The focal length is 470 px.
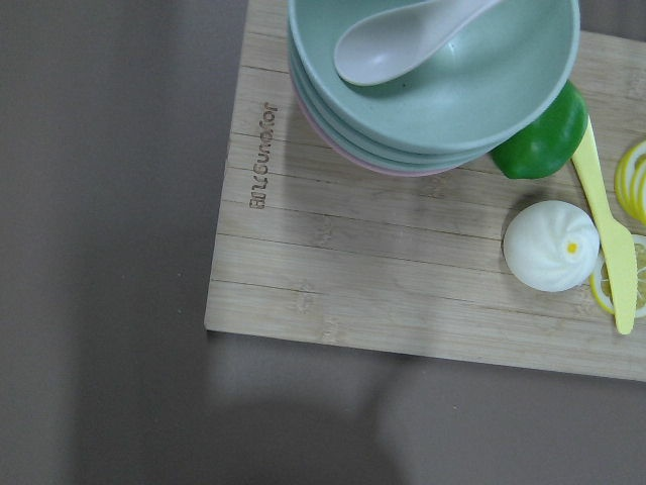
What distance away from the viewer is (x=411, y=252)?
1.040 feet

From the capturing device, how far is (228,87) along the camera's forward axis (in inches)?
12.72

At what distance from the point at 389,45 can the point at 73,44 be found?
218 mm

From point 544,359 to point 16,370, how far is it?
1.188ft

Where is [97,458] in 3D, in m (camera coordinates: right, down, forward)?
(-0.156, 0.149, 0.319)

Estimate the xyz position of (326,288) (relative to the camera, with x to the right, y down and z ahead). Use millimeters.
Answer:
(2, 32, 313)

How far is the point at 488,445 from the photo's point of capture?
0.34m

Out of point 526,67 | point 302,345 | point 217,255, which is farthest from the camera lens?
point 302,345

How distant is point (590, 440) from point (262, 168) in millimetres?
310

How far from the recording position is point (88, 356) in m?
0.32

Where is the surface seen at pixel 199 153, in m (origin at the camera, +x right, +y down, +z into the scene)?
(-0.086, -0.061, 0.322)

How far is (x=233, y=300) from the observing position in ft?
1.01

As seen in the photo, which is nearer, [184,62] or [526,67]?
[526,67]

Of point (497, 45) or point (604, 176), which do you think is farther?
point (604, 176)

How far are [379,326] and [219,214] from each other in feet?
0.43

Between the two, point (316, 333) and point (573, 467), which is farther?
point (573, 467)

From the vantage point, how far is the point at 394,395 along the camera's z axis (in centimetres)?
33.3

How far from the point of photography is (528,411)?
34.1 cm

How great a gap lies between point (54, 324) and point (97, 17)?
211 millimetres

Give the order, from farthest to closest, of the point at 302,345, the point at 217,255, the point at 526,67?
the point at 302,345
the point at 217,255
the point at 526,67

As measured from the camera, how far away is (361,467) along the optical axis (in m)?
0.33

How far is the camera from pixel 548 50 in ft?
0.75

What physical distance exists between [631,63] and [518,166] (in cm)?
13.6
